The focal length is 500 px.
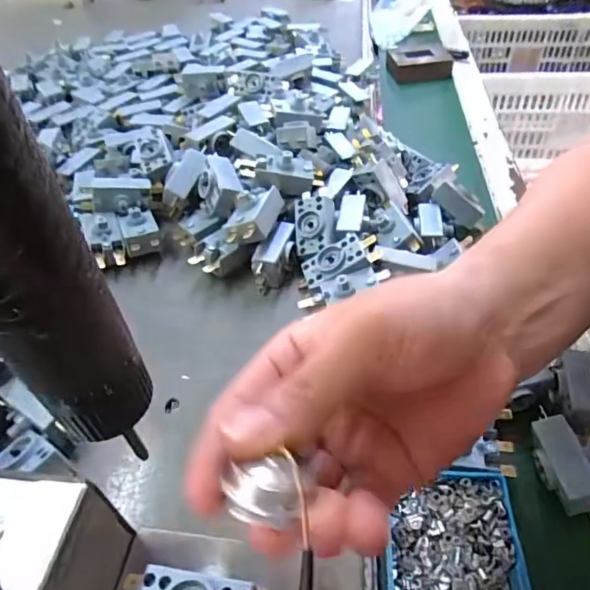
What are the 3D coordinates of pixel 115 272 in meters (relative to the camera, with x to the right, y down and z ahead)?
(-0.141, -0.019, 0.394)

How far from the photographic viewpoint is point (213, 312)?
0.36 meters

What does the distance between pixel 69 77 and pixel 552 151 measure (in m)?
0.92

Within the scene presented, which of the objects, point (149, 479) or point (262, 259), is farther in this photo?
point (262, 259)

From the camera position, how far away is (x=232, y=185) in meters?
0.38

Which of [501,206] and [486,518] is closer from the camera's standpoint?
[486,518]

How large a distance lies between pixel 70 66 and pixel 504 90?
2.593ft

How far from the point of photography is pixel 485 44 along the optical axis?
4.024 ft

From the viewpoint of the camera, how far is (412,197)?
0.46 meters

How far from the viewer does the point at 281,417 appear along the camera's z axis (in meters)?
0.15

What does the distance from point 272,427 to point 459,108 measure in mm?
641

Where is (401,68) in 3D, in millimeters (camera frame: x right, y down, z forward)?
(144, -308, 659)

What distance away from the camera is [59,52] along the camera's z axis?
64.8 cm

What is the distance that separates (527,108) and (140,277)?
36.18 inches

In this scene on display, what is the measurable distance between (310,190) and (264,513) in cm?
30.5

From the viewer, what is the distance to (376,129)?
0.49 metres

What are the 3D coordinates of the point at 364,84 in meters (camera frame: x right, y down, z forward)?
(0.082, -0.248, 0.572)

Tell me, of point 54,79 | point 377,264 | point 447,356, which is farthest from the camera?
point 54,79

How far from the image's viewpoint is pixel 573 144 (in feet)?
3.33

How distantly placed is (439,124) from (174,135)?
364mm

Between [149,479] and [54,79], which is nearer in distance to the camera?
[149,479]

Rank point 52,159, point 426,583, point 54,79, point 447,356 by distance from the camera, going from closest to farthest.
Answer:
point 447,356 → point 426,583 → point 52,159 → point 54,79

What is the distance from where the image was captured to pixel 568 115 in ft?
3.24
